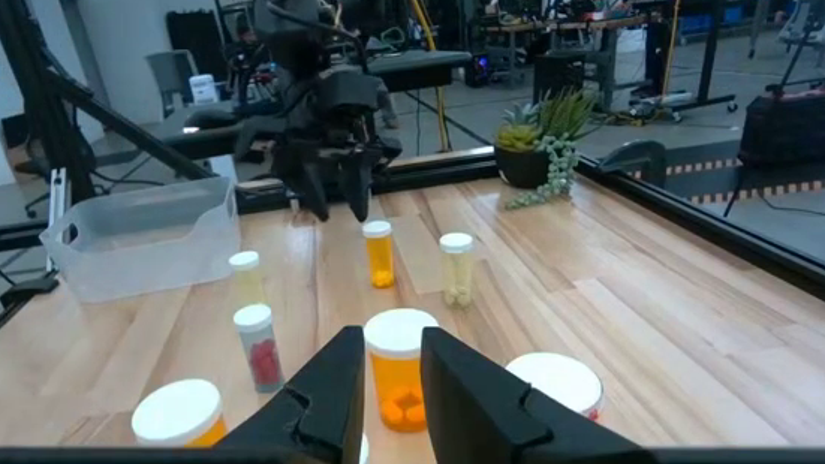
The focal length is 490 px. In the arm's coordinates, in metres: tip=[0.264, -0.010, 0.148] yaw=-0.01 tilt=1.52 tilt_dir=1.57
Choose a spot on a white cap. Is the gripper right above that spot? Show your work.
White cap: at (180, 410)
Going straight down, the gripper lands: below the picture
Gap right in the picture ≈ -0.110 m
Gap up in the picture ≈ 0.105 m
Picture right, in the arm's axes = (cos(yaw), sin(yaw)) = (cos(-0.01), sin(-0.01)) = (1.000, -0.010)
Picture up, in the arm's axes = (-sin(yaw), cos(yaw)) = (0.010, 1.000)
Move = gap right · picture right + gap up · picture up = -0.110 · (1.000, -0.010) + 0.105 · (0.010, 1.000) = (-0.109, 0.106) m
Goal = tip + move = (0.264, -0.010) + (-0.109, 0.106) = (0.155, 0.096) m
Distance to move = √((-0.109)² + 0.106²) = 0.152 m
Lined up (within 0.02 m)? 0.152 ≥ 0.02, so no
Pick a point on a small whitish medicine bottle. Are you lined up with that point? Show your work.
Small whitish medicine bottle: at (455, 243)
Going straight down, the gripper lands: below the picture
Gap right in the picture ≈ 0.066 m
Gap up in the picture ≈ 0.283 m
Picture right, in the arm's axes = (cos(yaw), sin(yaw)) = (cos(-0.01), sin(-0.01)) = (1.000, -0.010)
Picture up, in the arm's axes = (-sin(yaw), cos(yaw)) = (0.010, 1.000)
Move = gap right · picture right + gap up · picture up = 0.066 · (1.000, -0.010) + 0.283 · (0.010, 1.000) = (0.069, 0.282) m
Goal = tip + move = (0.264, -0.010) + (0.069, 0.282) = (0.333, 0.272) m
Distance to move = √(0.069² + 0.282²) = 0.290 m
Lined up (within 0.02 m)? 0.290 ≥ 0.02, so no
